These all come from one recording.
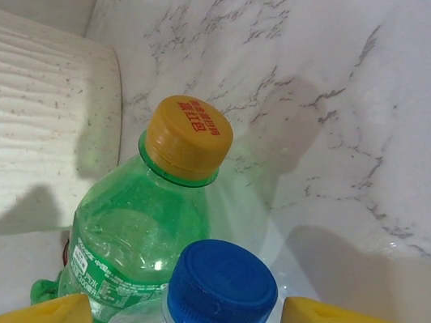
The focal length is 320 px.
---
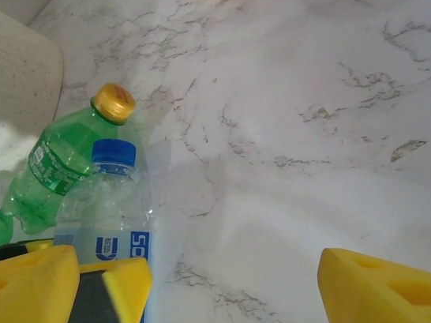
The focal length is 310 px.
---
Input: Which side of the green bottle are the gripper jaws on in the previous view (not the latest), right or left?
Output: Right
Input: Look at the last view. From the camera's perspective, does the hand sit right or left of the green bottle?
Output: Right
